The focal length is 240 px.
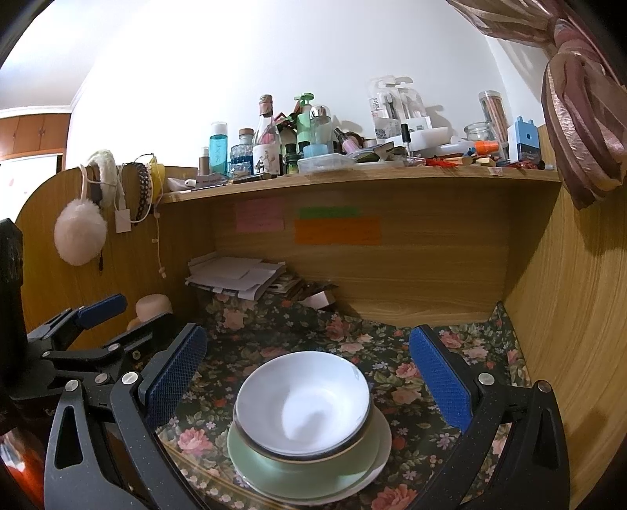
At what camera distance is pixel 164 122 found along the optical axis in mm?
696

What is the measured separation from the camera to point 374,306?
569mm

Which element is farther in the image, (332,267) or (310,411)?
(332,267)

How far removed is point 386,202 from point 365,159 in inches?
8.16

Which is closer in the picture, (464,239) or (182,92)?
(464,239)

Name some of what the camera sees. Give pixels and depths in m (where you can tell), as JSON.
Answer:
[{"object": "white bowl", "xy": [303, 399], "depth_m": 0.273}, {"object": "pale green plate", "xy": [274, 471]}, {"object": "white plate", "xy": [382, 457], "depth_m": 0.198}]

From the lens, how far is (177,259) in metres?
0.55

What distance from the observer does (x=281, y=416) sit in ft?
0.83

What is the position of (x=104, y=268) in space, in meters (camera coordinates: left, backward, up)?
(0.399, -0.354, -0.017)

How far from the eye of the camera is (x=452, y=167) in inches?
10.07

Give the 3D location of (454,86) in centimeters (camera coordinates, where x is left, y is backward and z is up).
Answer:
(-34.8, -37.9, 40.8)

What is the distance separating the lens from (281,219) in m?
0.60

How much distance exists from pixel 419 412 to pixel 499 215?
435 millimetres

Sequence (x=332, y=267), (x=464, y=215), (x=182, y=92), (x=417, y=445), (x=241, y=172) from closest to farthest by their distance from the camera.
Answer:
(x=417, y=445) < (x=241, y=172) < (x=464, y=215) < (x=332, y=267) < (x=182, y=92)

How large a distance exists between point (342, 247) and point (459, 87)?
0.50 metres

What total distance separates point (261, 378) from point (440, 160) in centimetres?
36.8

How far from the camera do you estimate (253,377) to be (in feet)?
0.89

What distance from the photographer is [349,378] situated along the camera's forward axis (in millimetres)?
259
